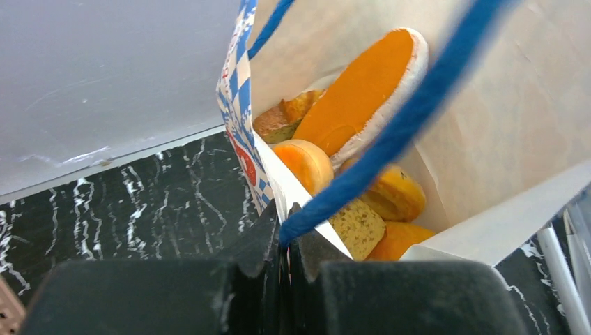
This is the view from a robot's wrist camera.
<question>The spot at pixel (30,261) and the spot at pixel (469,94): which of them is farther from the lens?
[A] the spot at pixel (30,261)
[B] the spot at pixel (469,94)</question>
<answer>A</answer>
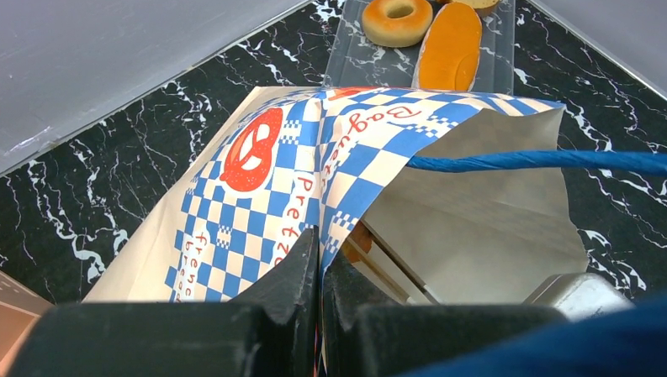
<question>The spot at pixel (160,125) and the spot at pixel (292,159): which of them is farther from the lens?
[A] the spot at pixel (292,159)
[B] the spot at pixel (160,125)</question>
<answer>B</answer>
